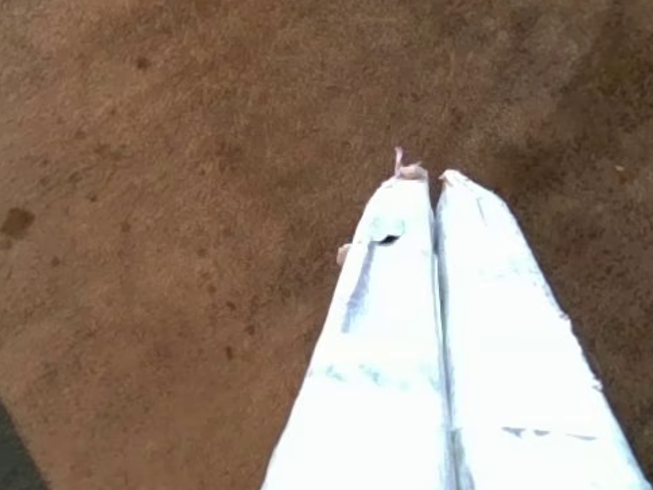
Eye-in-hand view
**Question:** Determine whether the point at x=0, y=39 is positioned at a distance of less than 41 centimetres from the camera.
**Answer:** nope

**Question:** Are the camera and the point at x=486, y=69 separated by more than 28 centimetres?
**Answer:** yep

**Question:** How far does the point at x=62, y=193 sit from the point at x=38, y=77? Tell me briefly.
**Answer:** 8.1 centimetres

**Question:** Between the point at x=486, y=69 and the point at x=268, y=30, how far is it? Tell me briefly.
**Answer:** Approximately 14.9 centimetres.

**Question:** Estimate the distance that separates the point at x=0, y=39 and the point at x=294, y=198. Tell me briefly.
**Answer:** 22.8 centimetres

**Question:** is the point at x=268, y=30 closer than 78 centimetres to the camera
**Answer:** yep

